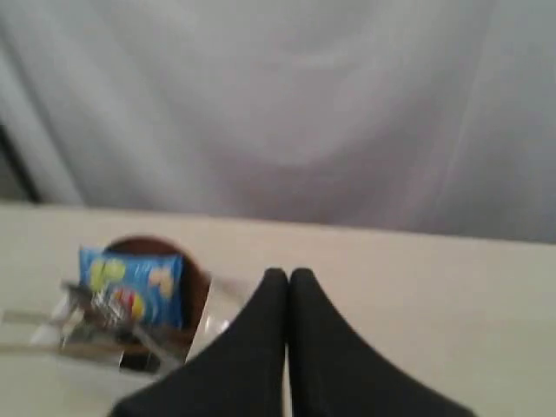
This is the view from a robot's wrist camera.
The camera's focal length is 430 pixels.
[request] How far does the spot at (121, 348) sit to either side of the jaws? Give it in mm.
[reply] 167mm to the left
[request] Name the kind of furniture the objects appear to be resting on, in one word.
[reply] Table
[request] camera image wise should i go up or down to be aiming at the spot at (121, 348)
[reply] Down
[request] The spot at (121, 348) — depth? Give it in mm.
[reply] 466mm
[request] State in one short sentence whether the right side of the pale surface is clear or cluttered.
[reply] The right side of the pale surface is clear.
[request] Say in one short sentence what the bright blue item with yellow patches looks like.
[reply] It looks like a small snack packet or printed pouch.
